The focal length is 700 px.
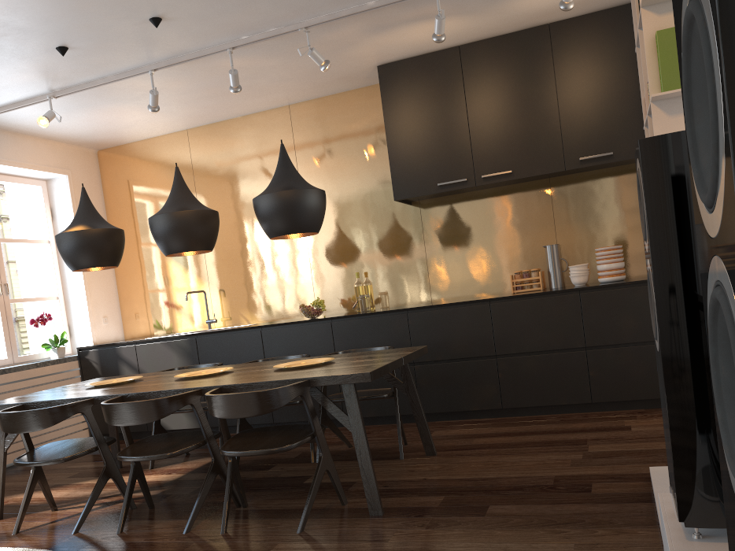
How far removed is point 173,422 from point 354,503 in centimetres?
304

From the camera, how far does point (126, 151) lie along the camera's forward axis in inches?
272

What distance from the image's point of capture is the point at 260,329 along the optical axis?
5716mm

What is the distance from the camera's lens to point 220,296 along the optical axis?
661cm

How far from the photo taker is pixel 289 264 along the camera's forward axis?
6.37m

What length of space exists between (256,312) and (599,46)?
11.8ft

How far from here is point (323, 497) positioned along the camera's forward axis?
11.8ft

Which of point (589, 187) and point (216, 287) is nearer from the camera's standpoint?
point (589, 187)

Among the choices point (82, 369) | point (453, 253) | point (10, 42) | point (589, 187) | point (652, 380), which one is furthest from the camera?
point (82, 369)

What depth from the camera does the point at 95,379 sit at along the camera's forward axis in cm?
489

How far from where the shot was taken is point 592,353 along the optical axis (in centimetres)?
484

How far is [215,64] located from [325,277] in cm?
205

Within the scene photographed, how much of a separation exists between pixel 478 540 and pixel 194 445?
1511 mm

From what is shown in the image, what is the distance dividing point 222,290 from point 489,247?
2.55 m

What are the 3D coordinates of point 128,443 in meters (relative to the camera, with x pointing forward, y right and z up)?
(3.65, -1.28, -0.90)

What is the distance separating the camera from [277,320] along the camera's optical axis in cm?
642

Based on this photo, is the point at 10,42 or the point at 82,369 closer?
the point at 10,42

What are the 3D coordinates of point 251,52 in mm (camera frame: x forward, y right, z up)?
(4932, -802, 1533)

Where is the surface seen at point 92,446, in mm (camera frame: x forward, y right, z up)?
(3747, -1511, -938)

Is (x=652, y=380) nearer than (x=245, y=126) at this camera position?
Yes

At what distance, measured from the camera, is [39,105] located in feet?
17.8

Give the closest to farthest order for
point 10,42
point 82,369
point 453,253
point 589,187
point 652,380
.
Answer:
point 10,42, point 652,380, point 589,187, point 453,253, point 82,369

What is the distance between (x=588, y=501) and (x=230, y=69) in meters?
3.51
